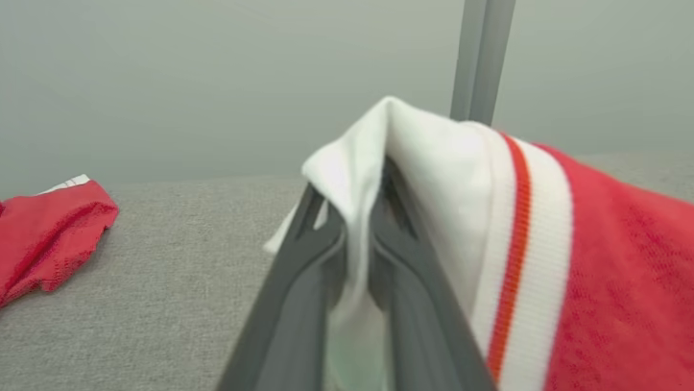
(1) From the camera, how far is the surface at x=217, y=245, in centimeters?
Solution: 30.2 cm.
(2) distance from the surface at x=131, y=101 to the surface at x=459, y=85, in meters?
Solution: 0.454 m.
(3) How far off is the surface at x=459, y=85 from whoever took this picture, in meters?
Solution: 0.662 m.
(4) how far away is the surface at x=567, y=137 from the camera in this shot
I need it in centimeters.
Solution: 74.1 cm.
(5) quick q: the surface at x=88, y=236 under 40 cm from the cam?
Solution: Yes.
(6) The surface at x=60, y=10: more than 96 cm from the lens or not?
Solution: No.
